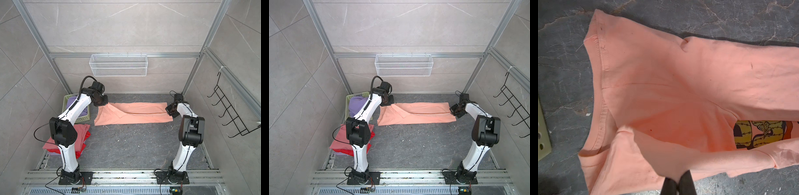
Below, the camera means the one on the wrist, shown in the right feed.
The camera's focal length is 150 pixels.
the spot at (551, 3) camera range (inches)	9
lens-to-spot at (593, 171) distance (inches)	10
the spot at (561, 61) distance to camera (inches)	10
range the spot at (548, 159) to the spot at (641, 170) (inches)	6
the spot at (632, 165) depth value (inches)	10
the spot at (548, 159) distance from viewpoint (inches)	10
